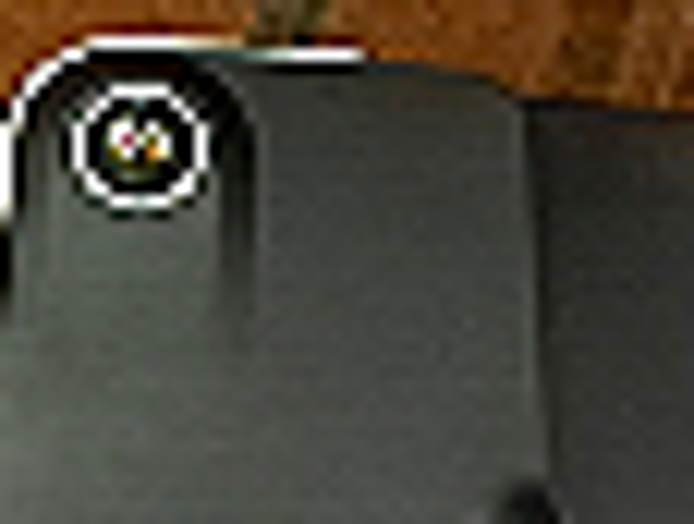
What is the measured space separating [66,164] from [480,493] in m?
0.213

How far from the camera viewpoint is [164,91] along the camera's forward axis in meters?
0.458

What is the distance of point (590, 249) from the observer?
500 mm

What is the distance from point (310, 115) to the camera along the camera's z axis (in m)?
0.469

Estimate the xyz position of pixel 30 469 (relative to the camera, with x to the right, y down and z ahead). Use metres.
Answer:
(-0.120, 0.078, 0.426)

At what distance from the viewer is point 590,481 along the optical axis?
478mm

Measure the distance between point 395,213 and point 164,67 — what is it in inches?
4.57

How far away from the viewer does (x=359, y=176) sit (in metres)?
0.468

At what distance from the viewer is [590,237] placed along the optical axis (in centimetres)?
50.2

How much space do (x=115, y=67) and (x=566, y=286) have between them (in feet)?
0.716

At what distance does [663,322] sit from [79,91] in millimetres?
276

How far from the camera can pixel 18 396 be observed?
42.9cm

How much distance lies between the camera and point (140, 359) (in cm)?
43.7

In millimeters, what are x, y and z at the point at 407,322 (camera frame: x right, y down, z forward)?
(25, 24, 460)

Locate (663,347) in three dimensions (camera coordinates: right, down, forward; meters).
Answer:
(0.141, 0.037, 0.499)

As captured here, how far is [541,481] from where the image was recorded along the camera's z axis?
1.505 feet
